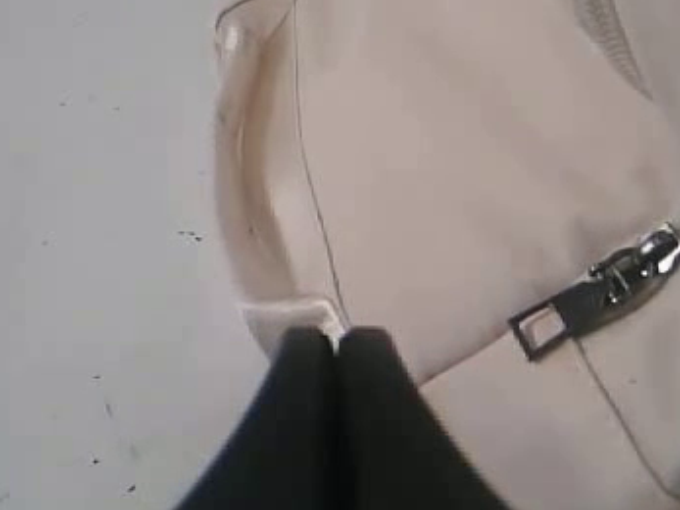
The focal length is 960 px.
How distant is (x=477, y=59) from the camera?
0.831 ft

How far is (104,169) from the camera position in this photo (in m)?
0.349

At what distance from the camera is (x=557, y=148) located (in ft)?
0.742

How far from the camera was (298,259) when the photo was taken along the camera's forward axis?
27.0cm

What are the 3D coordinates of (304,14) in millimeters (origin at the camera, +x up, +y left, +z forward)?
(84, 12, 332)

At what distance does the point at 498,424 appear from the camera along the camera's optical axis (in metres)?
0.215

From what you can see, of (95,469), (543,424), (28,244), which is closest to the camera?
(543,424)

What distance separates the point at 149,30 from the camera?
0.408m

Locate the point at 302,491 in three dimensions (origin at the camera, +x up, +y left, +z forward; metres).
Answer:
(-0.019, 0.003, 0.084)

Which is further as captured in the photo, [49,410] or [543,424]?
[49,410]

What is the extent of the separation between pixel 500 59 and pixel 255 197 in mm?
88

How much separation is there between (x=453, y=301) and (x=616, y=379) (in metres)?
0.044

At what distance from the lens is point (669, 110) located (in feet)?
0.500

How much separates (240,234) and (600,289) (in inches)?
4.43

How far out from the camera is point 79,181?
1.132 feet

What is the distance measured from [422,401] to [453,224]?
140 mm

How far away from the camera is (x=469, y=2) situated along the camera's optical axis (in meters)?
0.265

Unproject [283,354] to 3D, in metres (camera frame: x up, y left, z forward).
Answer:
(-0.011, 0.006, 0.109)

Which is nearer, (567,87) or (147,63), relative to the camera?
(567,87)

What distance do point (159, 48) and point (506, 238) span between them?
0.223 m

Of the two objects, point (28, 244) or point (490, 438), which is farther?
point (28, 244)

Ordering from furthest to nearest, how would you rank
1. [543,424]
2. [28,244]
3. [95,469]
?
[28,244] → [95,469] → [543,424]
